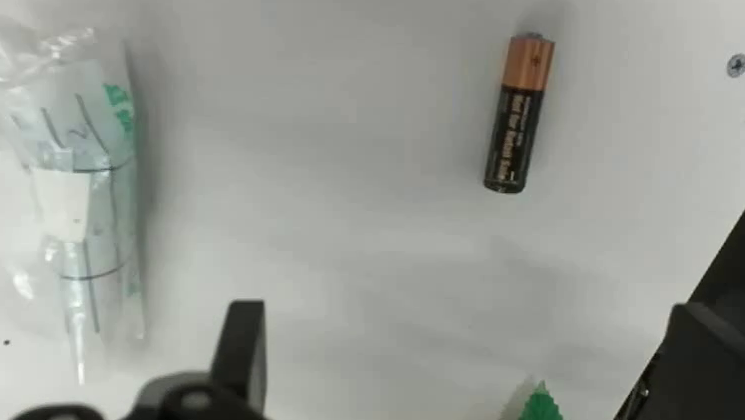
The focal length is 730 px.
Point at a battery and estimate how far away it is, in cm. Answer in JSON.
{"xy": [530, 52], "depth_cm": 23.1}
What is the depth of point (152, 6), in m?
0.215
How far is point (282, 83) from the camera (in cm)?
23.1
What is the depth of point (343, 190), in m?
0.247
